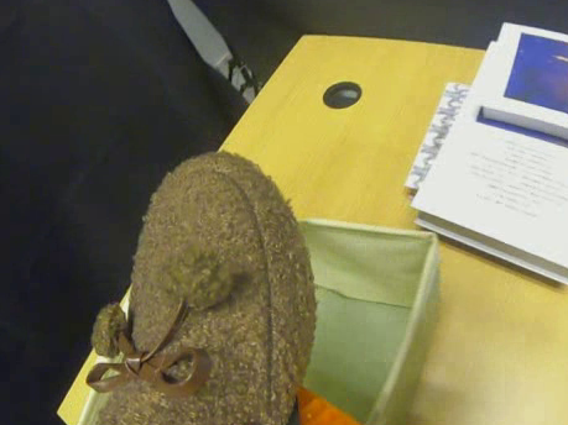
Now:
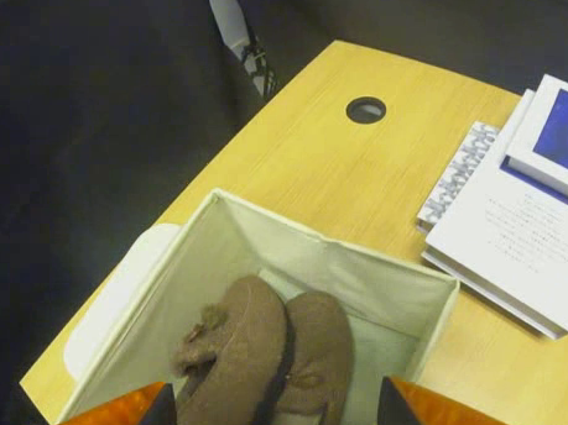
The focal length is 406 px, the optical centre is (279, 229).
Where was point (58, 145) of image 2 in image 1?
[63, 182]
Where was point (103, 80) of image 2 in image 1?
[92, 115]
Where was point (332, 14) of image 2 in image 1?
[296, 11]
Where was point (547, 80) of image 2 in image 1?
[507, 28]
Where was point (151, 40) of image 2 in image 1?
[130, 69]
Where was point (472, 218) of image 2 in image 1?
[457, 175]
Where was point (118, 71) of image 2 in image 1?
[104, 103]
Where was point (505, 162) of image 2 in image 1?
[480, 114]
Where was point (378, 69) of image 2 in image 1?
[347, 54]
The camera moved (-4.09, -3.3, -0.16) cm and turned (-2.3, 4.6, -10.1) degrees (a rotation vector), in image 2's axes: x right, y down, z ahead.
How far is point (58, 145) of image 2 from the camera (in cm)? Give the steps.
Same point in image 1: (63, 182)
Lens distortion: too large to triangulate
Estimated depth ~ 77.4 cm
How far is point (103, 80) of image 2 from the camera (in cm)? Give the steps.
Same point in image 1: (92, 115)
Lens distortion: too large to triangulate
Estimated depth ~ 76.0 cm
